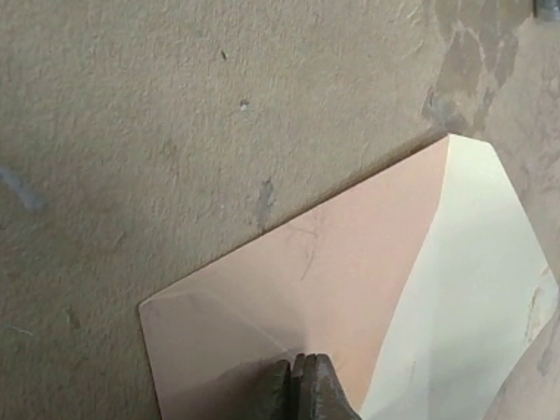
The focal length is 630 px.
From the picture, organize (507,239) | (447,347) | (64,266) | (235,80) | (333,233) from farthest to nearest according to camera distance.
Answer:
(507,239) → (447,347) → (333,233) → (235,80) → (64,266)

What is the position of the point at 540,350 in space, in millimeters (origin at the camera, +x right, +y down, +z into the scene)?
(152, 82, 354)

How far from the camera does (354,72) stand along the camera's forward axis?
0.486 ft

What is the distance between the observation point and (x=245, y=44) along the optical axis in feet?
0.393

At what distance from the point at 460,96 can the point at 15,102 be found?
14.2 centimetres

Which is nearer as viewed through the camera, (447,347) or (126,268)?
(126,268)

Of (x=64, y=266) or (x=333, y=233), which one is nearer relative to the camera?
(x=64, y=266)

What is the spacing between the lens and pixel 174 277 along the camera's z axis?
0.117 metres

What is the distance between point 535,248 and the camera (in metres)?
0.291

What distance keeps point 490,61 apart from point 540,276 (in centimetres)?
14.5

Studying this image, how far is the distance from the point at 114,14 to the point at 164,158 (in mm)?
24

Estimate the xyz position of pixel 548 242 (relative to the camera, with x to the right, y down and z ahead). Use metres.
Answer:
(0.140, 0.017, 0.317)

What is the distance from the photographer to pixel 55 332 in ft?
0.327

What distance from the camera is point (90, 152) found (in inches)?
3.89

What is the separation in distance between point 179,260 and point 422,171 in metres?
0.090

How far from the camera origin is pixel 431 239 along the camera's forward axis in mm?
196

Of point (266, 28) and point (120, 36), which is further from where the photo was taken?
point (266, 28)

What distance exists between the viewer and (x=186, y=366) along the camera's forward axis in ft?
0.400

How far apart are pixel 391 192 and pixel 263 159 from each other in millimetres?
52

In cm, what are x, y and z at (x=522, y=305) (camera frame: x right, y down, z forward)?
(11.6, 4.6, 29.2)

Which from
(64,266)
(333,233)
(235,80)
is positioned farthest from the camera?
(333,233)

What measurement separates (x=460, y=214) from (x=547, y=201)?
0.109 m

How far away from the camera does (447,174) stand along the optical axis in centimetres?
19.5
